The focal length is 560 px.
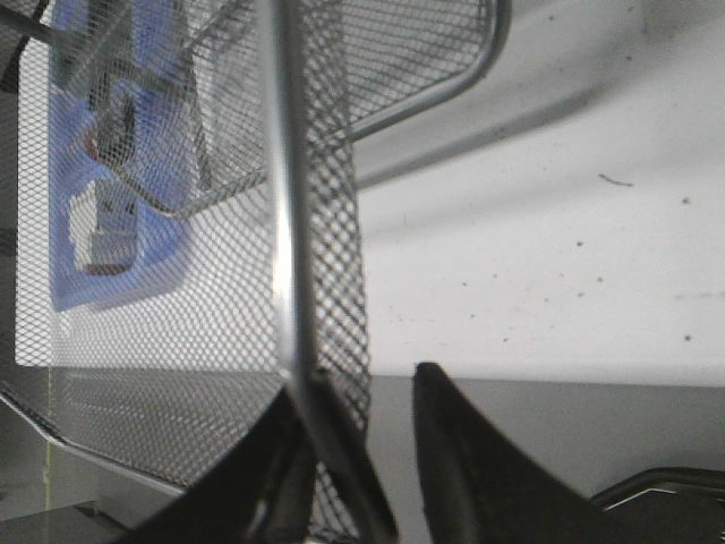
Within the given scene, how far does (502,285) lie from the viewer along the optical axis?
0.644 feet

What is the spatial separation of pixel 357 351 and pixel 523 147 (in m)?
0.109

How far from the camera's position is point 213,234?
0.252 m

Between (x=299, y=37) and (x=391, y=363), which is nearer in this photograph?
(x=299, y=37)

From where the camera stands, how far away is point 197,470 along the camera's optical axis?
172 millimetres

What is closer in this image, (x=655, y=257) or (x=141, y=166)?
(x=655, y=257)

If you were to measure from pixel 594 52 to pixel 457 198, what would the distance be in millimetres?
66

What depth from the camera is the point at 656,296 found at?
0.160 m

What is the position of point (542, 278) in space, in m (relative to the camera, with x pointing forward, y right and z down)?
(0.185, 0.061, 0.006)

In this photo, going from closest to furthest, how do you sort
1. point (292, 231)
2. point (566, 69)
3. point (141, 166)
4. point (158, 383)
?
point (292, 231), point (566, 69), point (158, 383), point (141, 166)

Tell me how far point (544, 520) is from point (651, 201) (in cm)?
12.7

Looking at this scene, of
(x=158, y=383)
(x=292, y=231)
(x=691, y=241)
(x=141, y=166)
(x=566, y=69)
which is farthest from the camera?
(x=141, y=166)

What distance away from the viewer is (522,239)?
0.191m

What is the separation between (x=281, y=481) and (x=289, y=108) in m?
0.049

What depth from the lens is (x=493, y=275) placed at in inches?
7.84

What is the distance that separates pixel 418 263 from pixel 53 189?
0.179 m

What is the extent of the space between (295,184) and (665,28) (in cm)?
14.1

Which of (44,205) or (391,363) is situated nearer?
(391,363)

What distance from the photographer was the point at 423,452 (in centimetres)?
8.3

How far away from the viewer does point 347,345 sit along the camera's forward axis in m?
0.240

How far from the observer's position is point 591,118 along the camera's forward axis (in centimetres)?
17.5

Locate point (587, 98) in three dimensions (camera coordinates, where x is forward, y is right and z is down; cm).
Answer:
(17.6, 7.2, -5.0)

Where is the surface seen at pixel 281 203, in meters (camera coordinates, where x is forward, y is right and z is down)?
(0.072, -0.010, -0.007)
